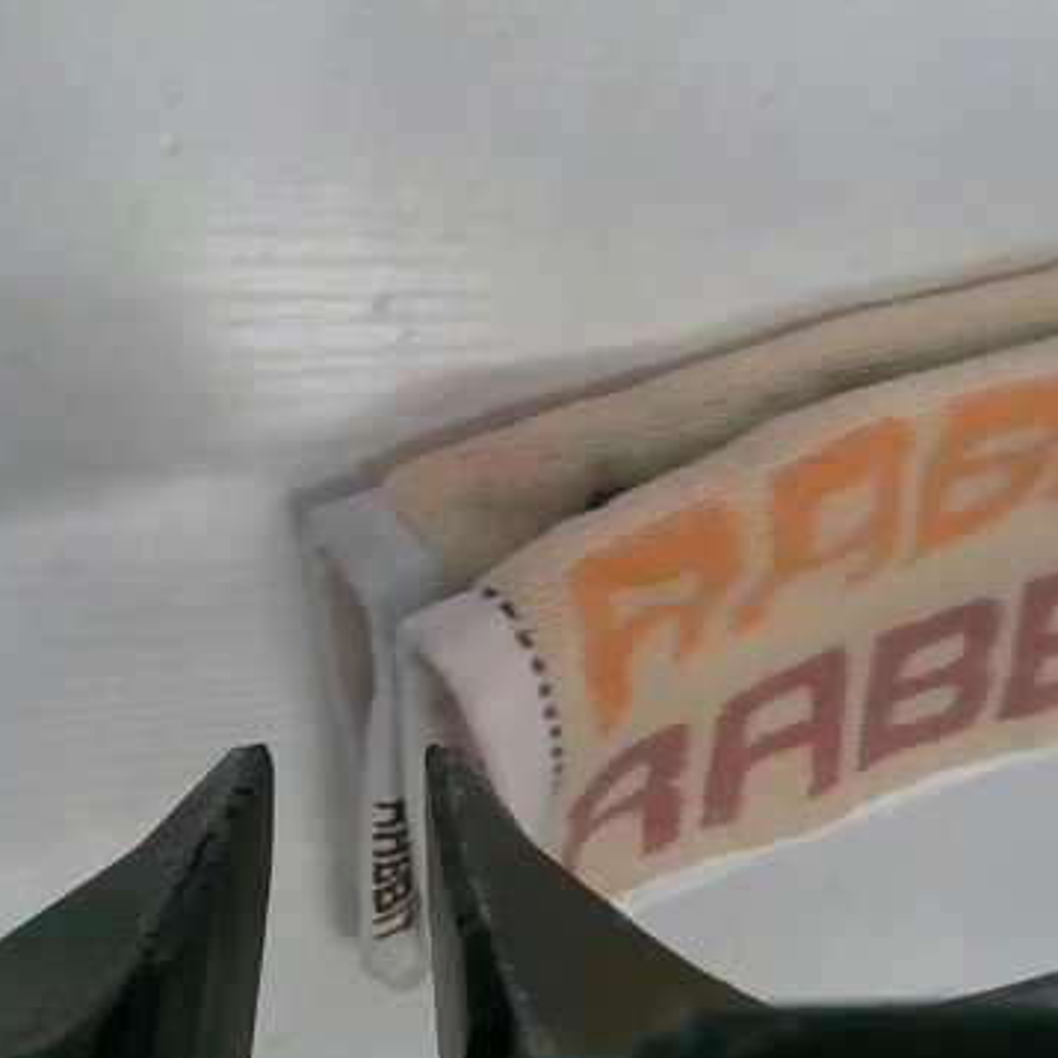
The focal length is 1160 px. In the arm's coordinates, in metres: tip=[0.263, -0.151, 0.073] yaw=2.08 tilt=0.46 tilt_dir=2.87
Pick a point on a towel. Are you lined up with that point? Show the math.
Towel: pixel (400, 545)
Spot straight below the gripper: (247, 542)
Gap right in the picture ~ 0.021 m
Gap up in the picture ~ 0.005 m
Picture right, in the arm's axes = (cos(yaw), sin(yaw)) = (cos(2.08), sin(2.08)) = (-0.487, 0.873)
Picture up, in the arm's axes = (-sin(yaw), cos(yaw)) = (-0.873, -0.487)
Move = gap right * picture right + gap up * picture up = 0.021 * (-0.487, 0.873) + 0.005 * (-0.873, -0.487) = (-0.015, 0.016) m
Goal = tip + move = (0.263, -0.151) + (-0.015, 0.016) = (0.248, -0.135) m
Length of the move = sqrt((-0.015)**2 + 0.016**2) = 0.022 m
Lined up (within 0.02 m)? 0.022 >= 0.02, so no
